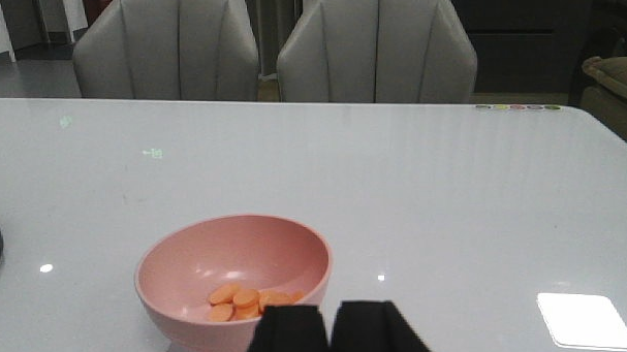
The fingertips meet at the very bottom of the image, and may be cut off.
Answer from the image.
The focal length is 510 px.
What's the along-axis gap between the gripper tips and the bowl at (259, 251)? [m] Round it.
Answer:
About 0.28m.
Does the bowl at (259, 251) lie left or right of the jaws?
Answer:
Going by the photo, left.
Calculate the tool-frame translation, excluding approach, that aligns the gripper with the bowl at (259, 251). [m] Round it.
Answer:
Move the gripper 0.05m to the left and 0.12m down.
